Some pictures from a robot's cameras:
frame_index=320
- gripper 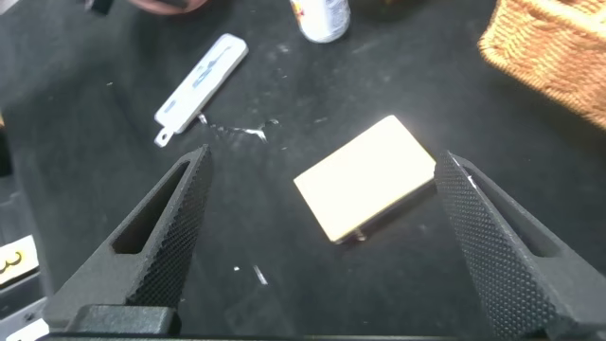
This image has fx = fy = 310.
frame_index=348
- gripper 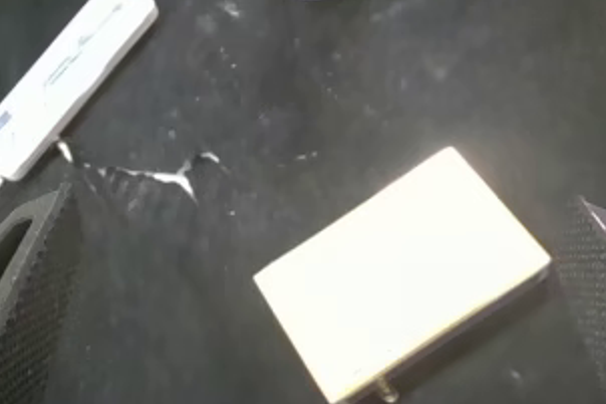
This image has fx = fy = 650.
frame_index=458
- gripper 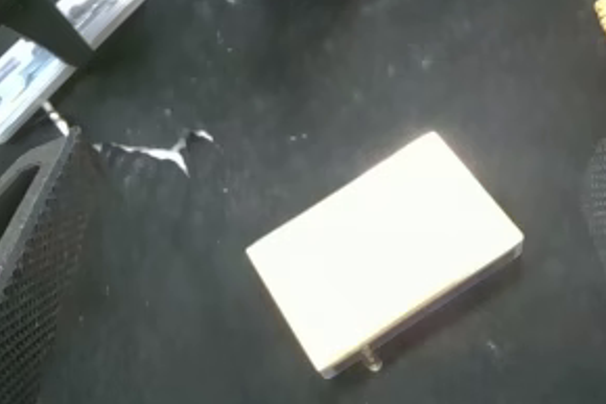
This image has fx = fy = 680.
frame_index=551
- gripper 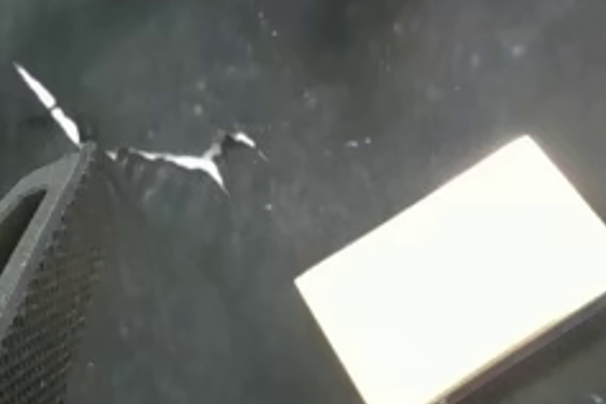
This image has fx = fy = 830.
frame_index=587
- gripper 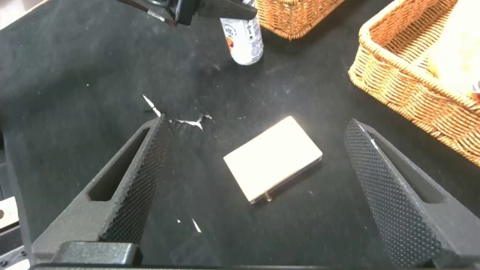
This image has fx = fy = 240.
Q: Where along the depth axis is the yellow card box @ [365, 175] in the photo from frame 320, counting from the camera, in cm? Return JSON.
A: {"value_cm": 24.1}
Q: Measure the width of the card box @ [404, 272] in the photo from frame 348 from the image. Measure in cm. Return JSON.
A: {"value_cm": 6.2}
